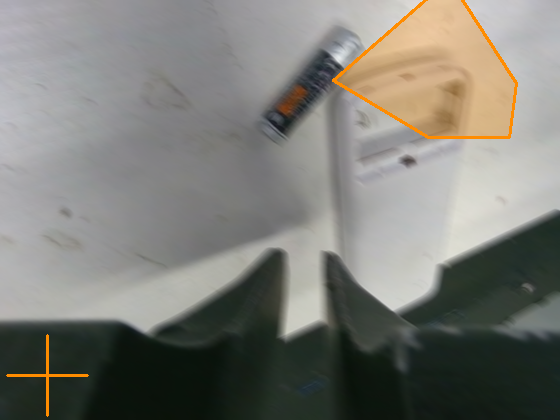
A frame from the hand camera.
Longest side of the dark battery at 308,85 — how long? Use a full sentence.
A ruler laid along the dark battery at 308,85 would read about 0.042 metres.
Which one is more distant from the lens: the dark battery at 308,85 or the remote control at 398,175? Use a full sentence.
Between the dark battery at 308,85 and the remote control at 398,175, the greater distance from the camera belongs to the remote control.
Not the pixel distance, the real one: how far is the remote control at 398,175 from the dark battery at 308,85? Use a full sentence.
In the real scene, the remote control at 398,175 and the dark battery at 308,85 are separated by 0.052 metres, point to point.
